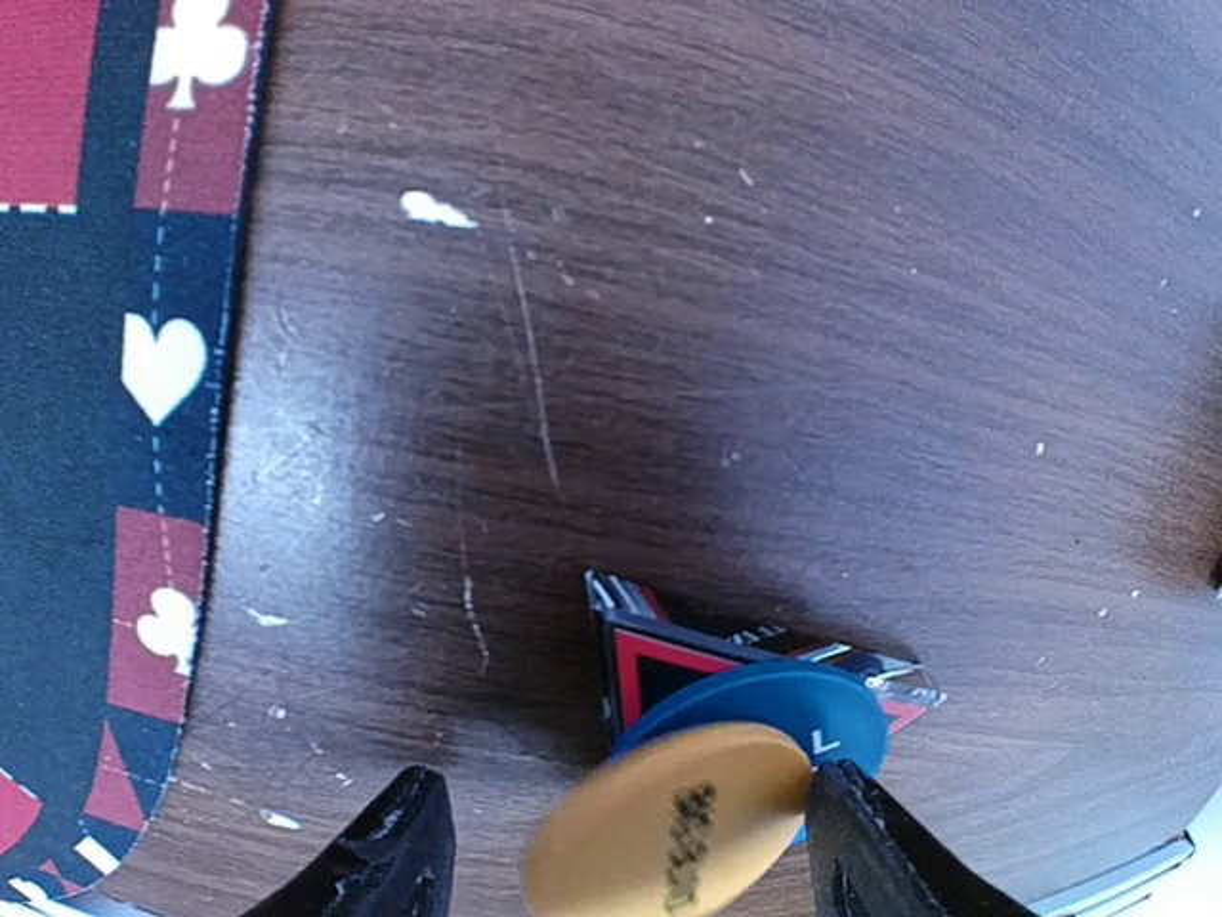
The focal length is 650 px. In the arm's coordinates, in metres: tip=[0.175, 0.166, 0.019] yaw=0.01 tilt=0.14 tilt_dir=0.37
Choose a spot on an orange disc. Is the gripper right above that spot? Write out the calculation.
Orange disc: at (669, 826)
Where the gripper would land: (630, 801)
Offset right in the picture ~ 0.004 m
Offset up in the picture ~ 0.007 m (measured in the arm's xy plane; from this camera angle, the point appears below the landing spot)
Picture right, in the arm's axes = (cos(yaw), sin(yaw)) = (cos(0.01), sin(0.01)) = (1.000, 0.010)
Picture up, in the arm's axes = (-sin(yaw), cos(yaw)) = (-0.010, 1.000)
Move = offset right * picture right + offset up * picture up = 0.004 * (1.000, 0.010) + 0.007 * (-0.010, 1.000) = (0.004, 0.007) m
Goal = tip + move = (0.175, 0.166) + (0.004, 0.007) = (0.179, 0.173) m
Length of the move = sqrt(0.004**2 + 0.007**2) = 0.008 m
Lined up (within 0.02 m)? 0.008 < 0.02, so yes
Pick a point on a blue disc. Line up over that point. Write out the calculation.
Blue disc: at (812, 711)
Where the gripper would land: (630, 801)
Offset right in the picture ~ 0.027 m
Offset up in the picture ~ 0.016 m
Picture right, in the arm's axes = (cos(yaw), sin(yaw)) = (cos(0.01), sin(0.01)) = (1.000, 0.010)
Picture up, in the arm's axes = (-sin(yaw), cos(yaw)) = (-0.010, 1.000)
Move = offset right * picture right + offset up * picture up = 0.027 * (1.000, 0.010) + 0.016 * (-0.010, 1.000) = (0.027, 0.016) m
Goal = tip + move = (0.175, 0.166) + (0.027, 0.016) = (0.202, 0.182) m
Length of the move = sqrt(0.027**2 + 0.016**2) = 0.031 m
Lined up to begin with (within 0.02 m)? 0.031 >= 0.02, so no
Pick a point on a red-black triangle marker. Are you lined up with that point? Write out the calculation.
Red-black triangle marker: at (659, 669)
Where the gripper would land: (630, 801)
Offset right in the picture ~ 0.005 m
Offset up in the picture ~ 0.025 m
Picture right, in the arm's axes = (cos(yaw), sin(yaw)) = (cos(0.01), sin(0.01)) = (1.000, 0.010)
Picture up, in the arm's axes = (-sin(yaw), cos(yaw)) = (-0.010, 1.000)
Move = offset right * picture right + offset up * picture up = 0.005 * (1.000, 0.010) + 0.025 * (-0.010, 1.000) = (0.005, 0.025) m
Goal = tip + move = (0.175, 0.166) + (0.005, 0.025) = (0.180, 0.191) m
Length of the move = sqrt(0.005**2 + 0.025**2) = 0.025 m
Lined up (within 0.02 m)? 0.025 >= 0.02, so no
